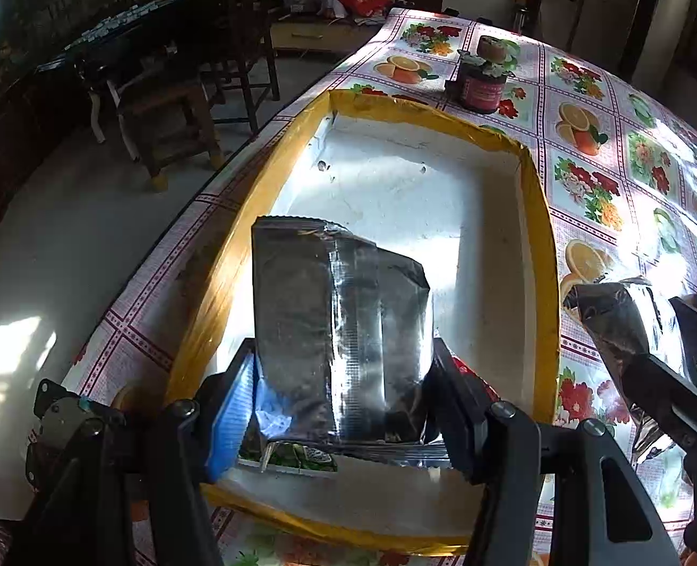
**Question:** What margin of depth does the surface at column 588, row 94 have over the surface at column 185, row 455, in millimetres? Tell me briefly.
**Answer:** That's about 258 millimetres.

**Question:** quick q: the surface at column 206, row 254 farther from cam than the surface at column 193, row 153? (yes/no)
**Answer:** No

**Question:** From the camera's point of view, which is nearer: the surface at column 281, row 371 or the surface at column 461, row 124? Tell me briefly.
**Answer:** The surface at column 281, row 371 is closest.

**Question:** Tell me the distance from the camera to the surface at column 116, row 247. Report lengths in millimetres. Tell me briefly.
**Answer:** The surface at column 116, row 247 sits about 1120 millimetres away.

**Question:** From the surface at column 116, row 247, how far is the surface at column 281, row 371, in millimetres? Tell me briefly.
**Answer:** Around 1400 millimetres.

